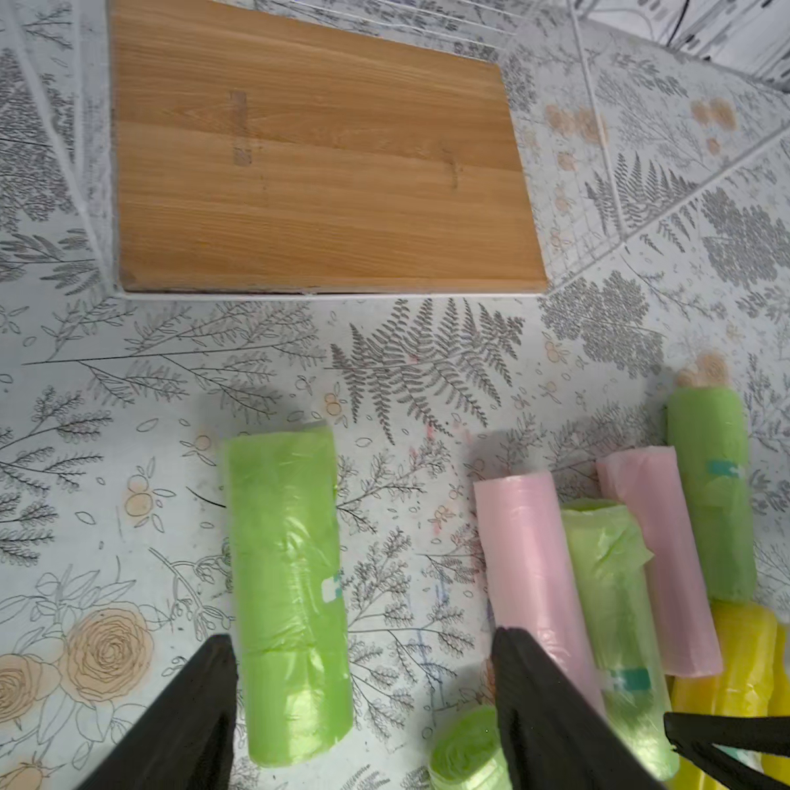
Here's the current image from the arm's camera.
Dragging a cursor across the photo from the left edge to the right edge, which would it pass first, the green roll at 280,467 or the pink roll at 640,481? The green roll
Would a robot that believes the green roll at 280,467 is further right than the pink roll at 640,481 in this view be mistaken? Yes
